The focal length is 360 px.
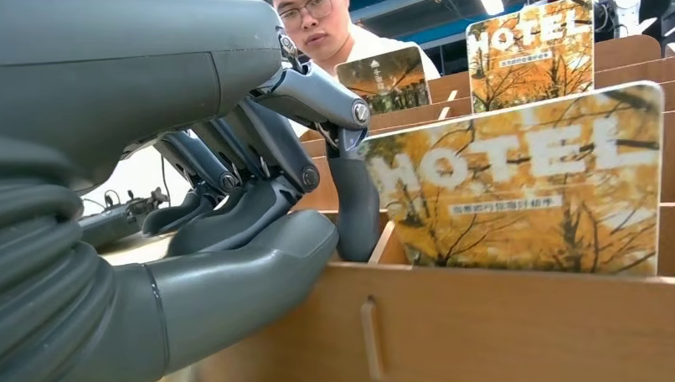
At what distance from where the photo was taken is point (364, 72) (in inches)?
8.62

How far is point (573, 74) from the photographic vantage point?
170mm

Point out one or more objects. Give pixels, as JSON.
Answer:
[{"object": "hotel key card", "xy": [522, 184]}]

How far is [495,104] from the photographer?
0.629ft

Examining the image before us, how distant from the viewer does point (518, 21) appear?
0.179 metres
